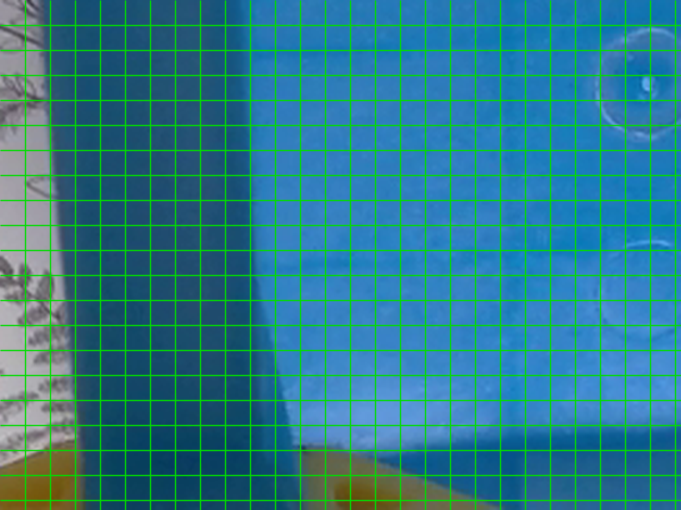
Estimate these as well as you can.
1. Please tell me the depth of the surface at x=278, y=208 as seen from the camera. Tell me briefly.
Close to 6.2 inches.
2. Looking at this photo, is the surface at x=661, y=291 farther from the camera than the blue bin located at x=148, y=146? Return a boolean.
True
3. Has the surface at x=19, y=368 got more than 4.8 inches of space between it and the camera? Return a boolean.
True
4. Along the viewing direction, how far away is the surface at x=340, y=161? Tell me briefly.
Somewhere near 6.2 inches.
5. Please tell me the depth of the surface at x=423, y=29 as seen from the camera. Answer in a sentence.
The camera is 6.0 inches from the surface at x=423, y=29.
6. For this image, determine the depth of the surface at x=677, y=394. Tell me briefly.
Maybe 7.0 inches.
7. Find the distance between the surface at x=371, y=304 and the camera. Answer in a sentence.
The depth is 6.5 inches.
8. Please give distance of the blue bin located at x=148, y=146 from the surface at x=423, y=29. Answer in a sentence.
That's roughly 4.2 inches.
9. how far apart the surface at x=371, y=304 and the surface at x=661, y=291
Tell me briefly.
Straight line: 1.8 inches.
